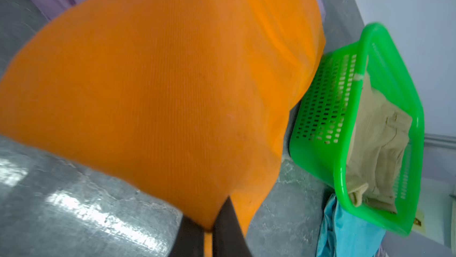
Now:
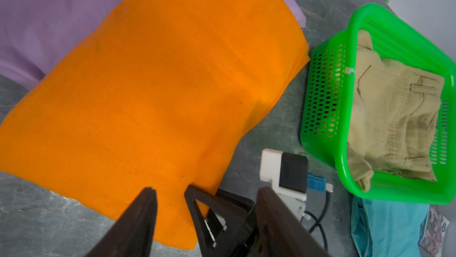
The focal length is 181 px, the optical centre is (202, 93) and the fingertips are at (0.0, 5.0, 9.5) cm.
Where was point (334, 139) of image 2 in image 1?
[333, 146]
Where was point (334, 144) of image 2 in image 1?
[333, 152]
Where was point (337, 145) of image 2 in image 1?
[338, 152]
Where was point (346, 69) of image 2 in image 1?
[355, 76]
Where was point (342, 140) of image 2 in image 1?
[344, 147]
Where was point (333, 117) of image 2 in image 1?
[332, 124]
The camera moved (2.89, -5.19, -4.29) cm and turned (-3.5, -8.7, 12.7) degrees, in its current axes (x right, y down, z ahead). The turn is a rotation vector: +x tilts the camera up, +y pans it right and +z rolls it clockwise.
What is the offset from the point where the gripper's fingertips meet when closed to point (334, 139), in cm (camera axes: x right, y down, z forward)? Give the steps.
In image 1: (333, 146)
Lens distortion: small
Without the rotation = (333, 146) rotated by (3.5, 8.7, -12.7) degrees = (387, 104)
Shift in x = 387 - 334 = 53 px
Pixels from centre = 387 - 202 = 185 px
Depth = (focal length * move right - pixels from centre * move ahead) / shift = (181 * 2.89 - 185 * (-4.29)) / 53 = (523.09 - (-793.65)) / 53 = 1316.74 / 53 = 24.8 cm
Right of the camera: about 18.1 cm
Down from the camera: about 5.9 cm
From the fingertips = (right, down, depth) - fingertips = (18.1, 5.9, 24.8) - (0.0, 5.0, 9.5) = (18.1, 0.9, 15.3) cm
Between the fingers? no
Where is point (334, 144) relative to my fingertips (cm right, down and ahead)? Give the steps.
In image 1: (333, 152)
Lens distortion: small
Without the rotation = (333, 152) rotated by (3.5, 8.7, -12.7) degrees = (388, 110)
Shift in x = 388 - 334 = 54 px
Pixels from centre = 388 - 202 = 186 px
Depth = (focal length * move right - pixels from centre * move ahead) / shift = (181 * 2.89 - 186 * (-4.29)) / 54 = (523.09 - (-797.94)) / 54 = 1321.03 / 54 = 24.5 cm
Right of the camera: about 17.9 cm
Down from the camera: about 6.5 cm
From the fingertips = (right, down, depth) - fingertips = (17.9, 6.5, 24.5) - (0.0, 5.0, 9.5) = (17.9, 1.5, 15.0) cm
Between the fingers? no
